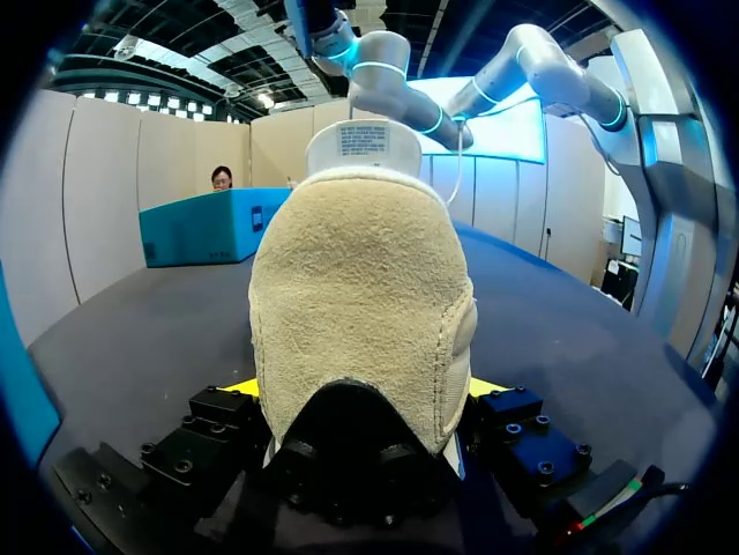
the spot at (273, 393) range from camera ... 2.6 inches
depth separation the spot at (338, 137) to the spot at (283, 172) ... 87.2 inches
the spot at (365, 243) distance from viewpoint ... 2.5 inches
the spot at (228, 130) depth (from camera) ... 80.5 inches
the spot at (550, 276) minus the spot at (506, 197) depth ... -61.4 inches
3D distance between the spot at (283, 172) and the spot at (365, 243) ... 107.2 inches
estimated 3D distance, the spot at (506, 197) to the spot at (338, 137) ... 91.2 inches
